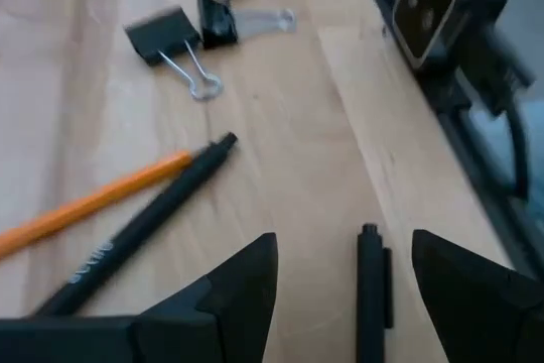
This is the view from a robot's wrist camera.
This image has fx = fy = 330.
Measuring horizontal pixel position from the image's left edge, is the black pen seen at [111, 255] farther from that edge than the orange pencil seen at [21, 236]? Yes.
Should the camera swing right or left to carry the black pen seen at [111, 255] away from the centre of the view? Right.
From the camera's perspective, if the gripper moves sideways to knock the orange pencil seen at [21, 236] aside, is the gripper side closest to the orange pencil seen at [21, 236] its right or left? Left.
